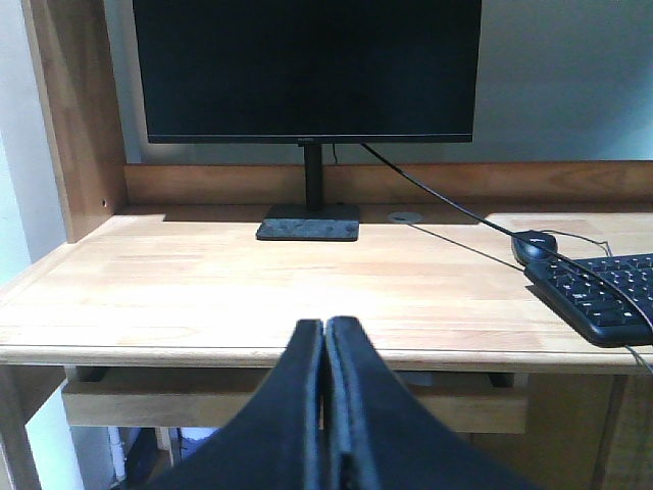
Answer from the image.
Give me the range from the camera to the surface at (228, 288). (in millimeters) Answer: 683 mm
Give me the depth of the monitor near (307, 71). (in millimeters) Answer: 815 mm
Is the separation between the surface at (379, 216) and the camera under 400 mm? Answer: no
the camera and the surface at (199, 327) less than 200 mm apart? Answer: no
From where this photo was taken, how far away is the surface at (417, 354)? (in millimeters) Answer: 539 mm
